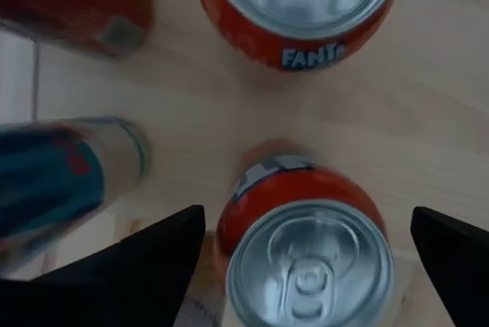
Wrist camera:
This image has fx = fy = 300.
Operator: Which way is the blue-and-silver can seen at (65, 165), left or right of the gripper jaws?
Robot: Left.
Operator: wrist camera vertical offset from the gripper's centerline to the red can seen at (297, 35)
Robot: Up by 2.4 inches.
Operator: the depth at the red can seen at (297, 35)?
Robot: Approximately 3.3 inches.
